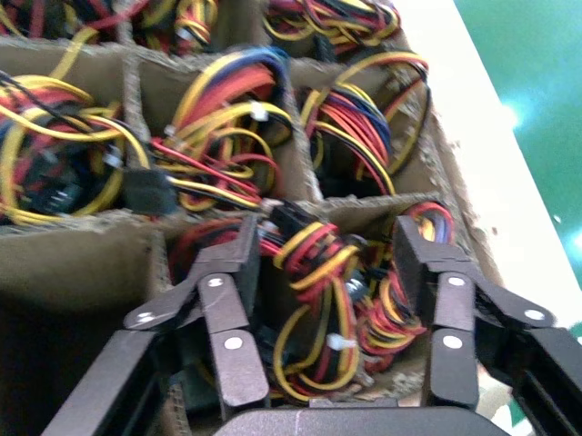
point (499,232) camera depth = 219 mm
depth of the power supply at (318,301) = 149 mm
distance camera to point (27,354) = 222 mm
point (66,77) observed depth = 185 mm
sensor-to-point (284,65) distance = 185 mm
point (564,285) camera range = 280 mm
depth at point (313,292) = 147 mm
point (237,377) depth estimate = 80 mm
